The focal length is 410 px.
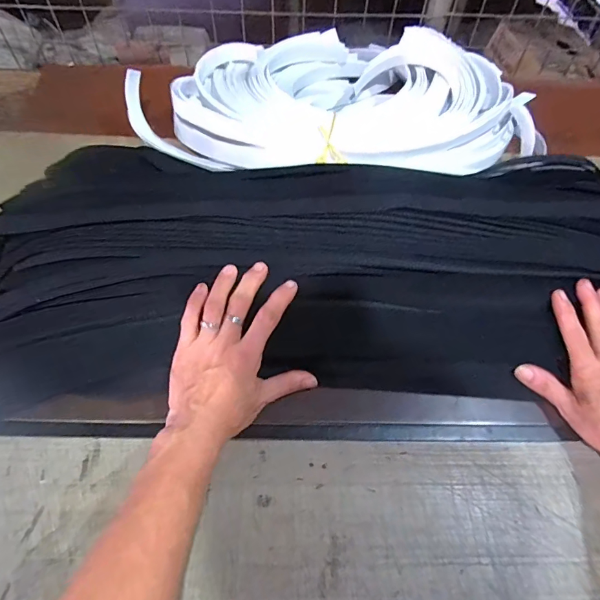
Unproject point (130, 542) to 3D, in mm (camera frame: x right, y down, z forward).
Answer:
(-110, 158, 265)

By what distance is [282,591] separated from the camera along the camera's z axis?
0.34 meters

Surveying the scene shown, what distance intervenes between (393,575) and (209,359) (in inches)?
9.64

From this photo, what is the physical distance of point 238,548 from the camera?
353 millimetres

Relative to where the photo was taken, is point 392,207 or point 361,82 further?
point 361,82

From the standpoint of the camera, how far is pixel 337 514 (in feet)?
1.21

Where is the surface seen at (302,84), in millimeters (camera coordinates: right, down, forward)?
(5, -366, 691)

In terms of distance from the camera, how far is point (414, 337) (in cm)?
43.7

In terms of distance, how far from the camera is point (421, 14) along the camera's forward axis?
29.29 inches

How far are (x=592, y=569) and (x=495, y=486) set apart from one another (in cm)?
9.7

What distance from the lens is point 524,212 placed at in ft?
1.55

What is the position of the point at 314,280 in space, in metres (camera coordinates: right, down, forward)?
(0.015, -0.021, 0.428)

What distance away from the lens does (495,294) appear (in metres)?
0.44

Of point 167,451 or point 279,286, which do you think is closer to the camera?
point 167,451

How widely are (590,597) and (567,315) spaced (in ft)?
0.82

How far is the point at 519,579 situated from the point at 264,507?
228 mm

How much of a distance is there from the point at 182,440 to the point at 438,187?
0.39m

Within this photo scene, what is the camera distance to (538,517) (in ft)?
1.24

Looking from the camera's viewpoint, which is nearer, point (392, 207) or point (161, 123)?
point (392, 207)

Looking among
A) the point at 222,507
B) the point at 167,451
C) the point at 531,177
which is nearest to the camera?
the point at 167,451

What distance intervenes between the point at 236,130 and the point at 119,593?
505 mm

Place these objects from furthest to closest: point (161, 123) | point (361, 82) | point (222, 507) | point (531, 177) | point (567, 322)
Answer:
point (161, 123) → point (361, 82) → point (531, 177) → point (567, 322) → point (222, 507)

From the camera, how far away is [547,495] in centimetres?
38.7
